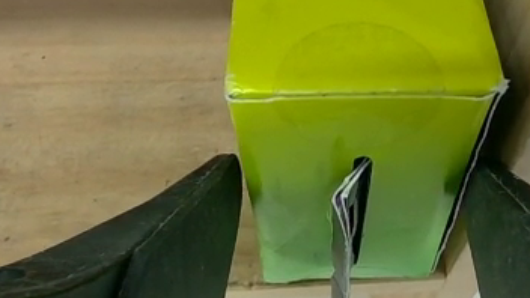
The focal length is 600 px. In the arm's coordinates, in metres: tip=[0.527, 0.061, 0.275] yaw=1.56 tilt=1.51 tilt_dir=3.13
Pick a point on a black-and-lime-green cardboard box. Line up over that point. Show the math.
Black-and-lime-green cardboard box: pixel (365, 54)
Going straight down, the gripper lands at: (342, 158)
Offset right in the picture ≈ 0.003 m
Offset up in the picture ≈ -0.001 m
Picture right, in the arm's axes = (cos(yaw), sin(yaw)) = (cos(1.56), sin(1.56)) = (0.011, 1.000)
Picture up, in the arm's axes = (-sin(yaw), cos(yaw)) = (-1.000, 0.011)
Move = offset right × picture right + offset up × picture up = 0.003 × (0.011, 1.000) + (-0.001) × (-1.000, 0.011) = (0.001, 0.003) m
Target = tip + move = (0.527, 0.061) + (0.001, 0.003) = (0.528, 0.064) m
Distance to move = √(0.001² + 0.003²) = 0.003 m
Lined up before the move (within 0.02 m)? 0.003 < 0.02, so yes
